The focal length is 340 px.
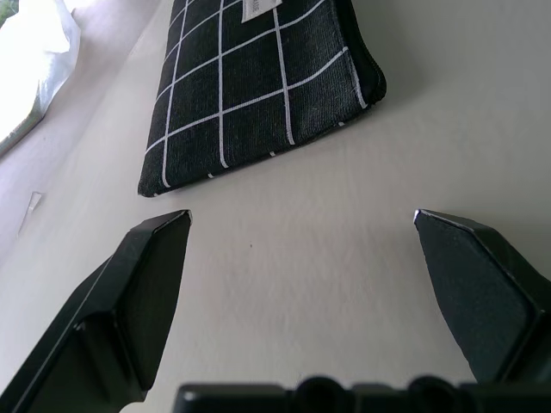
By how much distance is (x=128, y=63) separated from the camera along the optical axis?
0.964 feet

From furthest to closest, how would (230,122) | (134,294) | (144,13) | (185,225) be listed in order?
(144,13), (230,122), (185,225), (134,294)

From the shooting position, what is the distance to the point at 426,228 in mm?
94

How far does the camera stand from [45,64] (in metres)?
0.365

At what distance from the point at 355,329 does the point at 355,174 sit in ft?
0.190

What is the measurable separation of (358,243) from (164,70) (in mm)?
175

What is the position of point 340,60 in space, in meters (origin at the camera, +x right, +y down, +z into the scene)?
(0.027, -0.061, 0.138)

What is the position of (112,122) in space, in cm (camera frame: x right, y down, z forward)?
(-12.3, -6.6, 25.8)

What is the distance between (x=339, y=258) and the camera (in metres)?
0.122

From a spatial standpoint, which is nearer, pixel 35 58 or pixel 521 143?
pixel 521 143

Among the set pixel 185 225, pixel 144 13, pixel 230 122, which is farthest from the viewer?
pixel 144 13

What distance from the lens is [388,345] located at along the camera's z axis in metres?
0.101

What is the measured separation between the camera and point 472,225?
7.9 cm

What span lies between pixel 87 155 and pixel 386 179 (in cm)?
22.7

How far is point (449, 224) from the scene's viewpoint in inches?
3.28

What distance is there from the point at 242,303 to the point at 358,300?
0.153 feet

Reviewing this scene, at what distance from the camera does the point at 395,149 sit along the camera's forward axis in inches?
5.02

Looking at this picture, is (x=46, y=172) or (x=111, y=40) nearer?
(x=46, y=172)

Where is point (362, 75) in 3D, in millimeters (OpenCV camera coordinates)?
(34, -51, 130)

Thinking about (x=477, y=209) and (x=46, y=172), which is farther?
(x=46, y=172)

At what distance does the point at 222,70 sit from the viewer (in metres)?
0.182

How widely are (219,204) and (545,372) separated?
0.434 ft

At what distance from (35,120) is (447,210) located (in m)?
0.392
